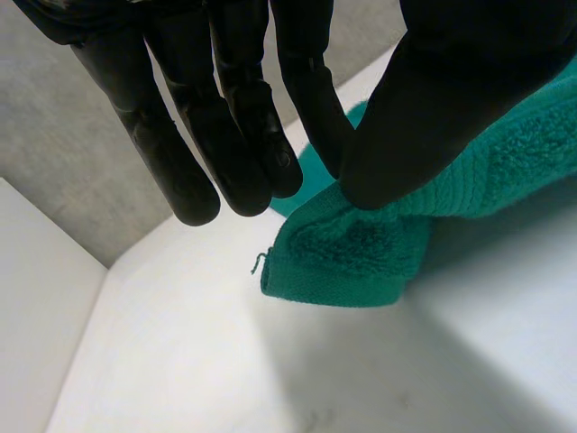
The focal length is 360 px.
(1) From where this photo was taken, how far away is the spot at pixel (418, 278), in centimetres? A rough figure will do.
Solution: roughly 21 cm
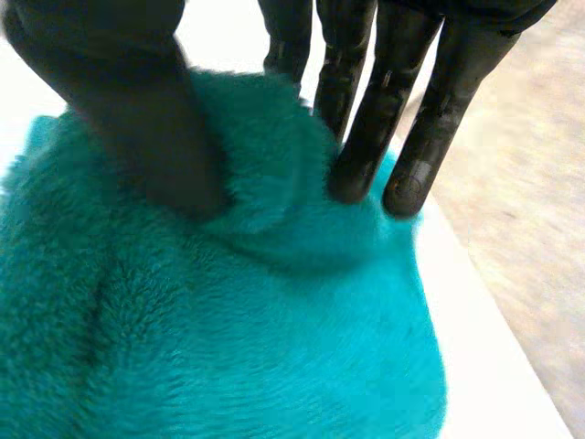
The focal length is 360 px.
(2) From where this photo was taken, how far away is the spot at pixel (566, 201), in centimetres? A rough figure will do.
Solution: roughly 66 cm
